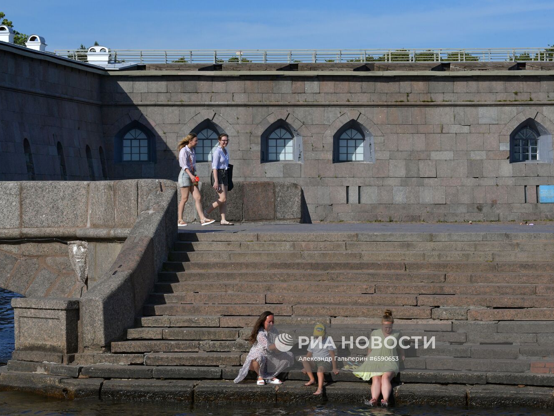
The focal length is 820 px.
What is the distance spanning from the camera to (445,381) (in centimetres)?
855

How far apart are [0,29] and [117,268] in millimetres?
18337

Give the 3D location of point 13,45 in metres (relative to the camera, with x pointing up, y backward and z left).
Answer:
(4.49, -22.77, 7.31)

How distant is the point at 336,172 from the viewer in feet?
92.6

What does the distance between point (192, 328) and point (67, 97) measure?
17.9 m

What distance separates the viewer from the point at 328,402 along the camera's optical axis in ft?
27.7

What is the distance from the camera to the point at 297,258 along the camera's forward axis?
445 inches

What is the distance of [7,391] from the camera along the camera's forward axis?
911cm

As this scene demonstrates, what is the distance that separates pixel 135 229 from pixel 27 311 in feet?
6.48

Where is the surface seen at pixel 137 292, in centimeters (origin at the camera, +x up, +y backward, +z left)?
(-103, -1009, 171)

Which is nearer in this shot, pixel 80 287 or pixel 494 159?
pixel 80 287

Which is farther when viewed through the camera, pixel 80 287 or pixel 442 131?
pixel 442 131

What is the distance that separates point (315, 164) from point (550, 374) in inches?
790

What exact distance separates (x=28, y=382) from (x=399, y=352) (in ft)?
13.4

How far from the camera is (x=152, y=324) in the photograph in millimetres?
9881

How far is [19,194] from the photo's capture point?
11895mm

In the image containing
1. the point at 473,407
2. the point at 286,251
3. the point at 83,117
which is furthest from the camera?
the point at 83,117

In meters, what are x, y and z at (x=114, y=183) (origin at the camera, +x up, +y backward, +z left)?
(0.35, -11.76, 2.33)

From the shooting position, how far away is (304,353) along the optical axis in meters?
9.09

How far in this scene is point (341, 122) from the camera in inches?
1110

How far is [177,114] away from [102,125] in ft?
8.66

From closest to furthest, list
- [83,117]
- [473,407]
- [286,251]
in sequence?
[473,407] < [286,251] < [83,117]
